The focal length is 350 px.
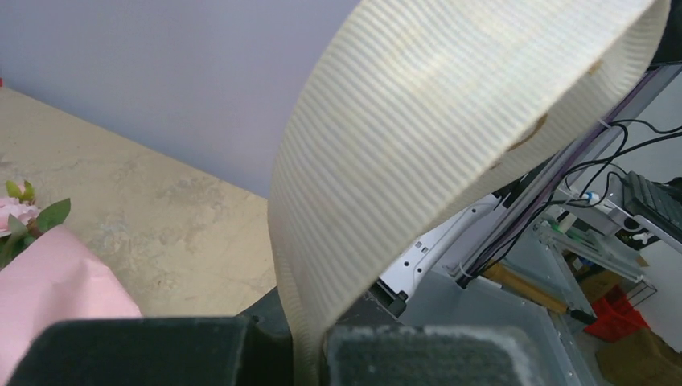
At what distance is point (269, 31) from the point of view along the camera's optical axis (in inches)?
22.95

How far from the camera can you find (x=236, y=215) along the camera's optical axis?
651 mm

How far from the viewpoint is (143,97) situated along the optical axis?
0.663m

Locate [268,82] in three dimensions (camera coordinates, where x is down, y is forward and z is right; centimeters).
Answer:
(-20.6, 62.6, -14.2)

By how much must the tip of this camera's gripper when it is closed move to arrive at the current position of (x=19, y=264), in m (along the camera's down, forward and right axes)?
(0.039, 0.165, -0.291)

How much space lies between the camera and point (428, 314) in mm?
656

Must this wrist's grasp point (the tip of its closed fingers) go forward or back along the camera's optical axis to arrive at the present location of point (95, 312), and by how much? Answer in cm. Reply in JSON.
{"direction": "forward", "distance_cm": 17.2}

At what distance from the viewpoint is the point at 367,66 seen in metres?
0.070

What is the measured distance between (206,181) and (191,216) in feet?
0.359

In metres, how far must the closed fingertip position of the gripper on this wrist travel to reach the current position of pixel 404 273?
0.311

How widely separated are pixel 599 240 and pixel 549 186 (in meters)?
0.833

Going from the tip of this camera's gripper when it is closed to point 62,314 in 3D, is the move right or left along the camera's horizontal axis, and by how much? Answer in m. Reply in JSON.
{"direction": "left", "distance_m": 0.237}

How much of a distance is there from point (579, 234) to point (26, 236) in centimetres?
149.7

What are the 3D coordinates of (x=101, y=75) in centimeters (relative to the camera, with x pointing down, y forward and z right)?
(-23.0, 65.1, -46.7)

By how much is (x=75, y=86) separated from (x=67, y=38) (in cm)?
8.8

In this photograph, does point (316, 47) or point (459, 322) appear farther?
point (459, 322)

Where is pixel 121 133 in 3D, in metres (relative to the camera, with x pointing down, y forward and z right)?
(-0.129, 0.704, -0.463)

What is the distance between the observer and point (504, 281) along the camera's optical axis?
2.704ft

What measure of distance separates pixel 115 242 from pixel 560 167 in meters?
0.740

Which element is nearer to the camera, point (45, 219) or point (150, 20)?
point (45, 219)

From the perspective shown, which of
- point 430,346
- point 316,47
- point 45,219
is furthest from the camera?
point 316,47

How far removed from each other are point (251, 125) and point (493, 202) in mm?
459

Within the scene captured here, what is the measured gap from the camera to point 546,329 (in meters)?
0.768

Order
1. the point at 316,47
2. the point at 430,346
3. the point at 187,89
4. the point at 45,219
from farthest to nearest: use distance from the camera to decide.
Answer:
the point at 187,89, the point at 316,47, the point at 45,219, the point at 430,346

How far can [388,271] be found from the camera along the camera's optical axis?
0.440 metres

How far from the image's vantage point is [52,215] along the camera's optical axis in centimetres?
41.0

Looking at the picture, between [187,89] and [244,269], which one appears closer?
[244,269]
